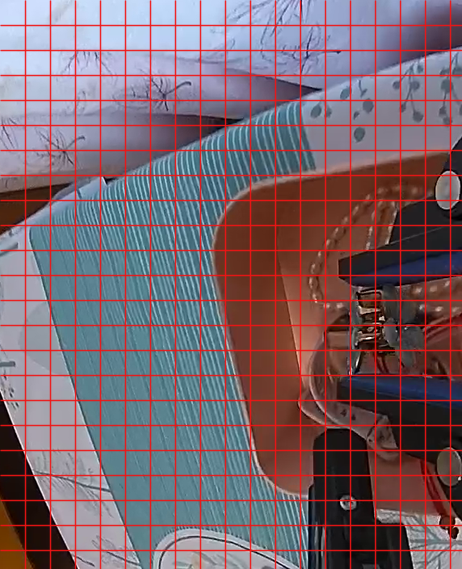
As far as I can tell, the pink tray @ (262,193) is 18.5 cm from the camera.
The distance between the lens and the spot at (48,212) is 33.2 cm.
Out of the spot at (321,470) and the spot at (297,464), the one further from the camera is the spot at (297,464).
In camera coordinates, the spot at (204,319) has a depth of 26.3 cm.
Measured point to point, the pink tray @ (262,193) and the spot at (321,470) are 10.2 cm apart.
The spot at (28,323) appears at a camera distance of 37.9 cm.
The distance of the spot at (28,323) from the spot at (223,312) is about 24.6 cm.
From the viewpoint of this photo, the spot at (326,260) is 21.0 cm away.
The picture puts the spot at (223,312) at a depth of 19.4 cm.
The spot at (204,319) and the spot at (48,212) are 15.1 cm apart.
